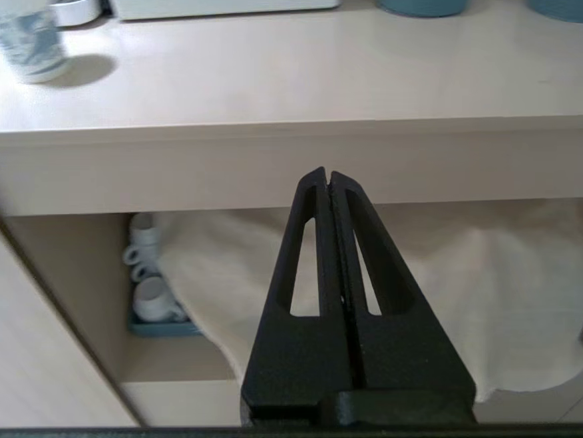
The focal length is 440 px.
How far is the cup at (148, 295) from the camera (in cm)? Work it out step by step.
True size ≈ 7.7 cm
Opposite edges: (140, 282), (165, 320)
Size in the image = √((165 − 140)² + (320 − 282)²) = 45 px
Distance = focal length × true size / size in the image = 440 × 7.7 / 45 = 75.3 cm
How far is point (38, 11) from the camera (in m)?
0.391
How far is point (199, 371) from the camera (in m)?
0.720
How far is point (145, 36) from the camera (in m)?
0.505
